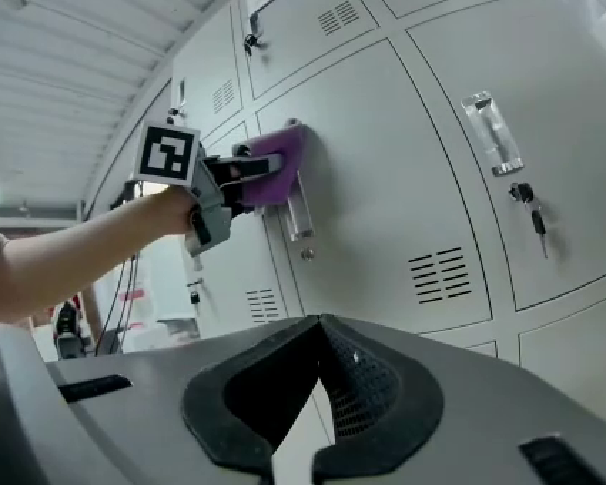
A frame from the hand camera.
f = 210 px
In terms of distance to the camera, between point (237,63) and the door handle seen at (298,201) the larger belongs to point (237,63).
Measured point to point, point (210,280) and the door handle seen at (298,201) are 27.5 cm apart.
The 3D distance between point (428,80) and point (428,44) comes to 6.3 cm.
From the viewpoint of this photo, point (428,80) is 20.8 cm away.
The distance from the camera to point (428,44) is 19.6 cm.
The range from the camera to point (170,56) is 119.2 cm.
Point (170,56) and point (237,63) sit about 162.0 cm from each other.
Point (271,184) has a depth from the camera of 30.2 cm.
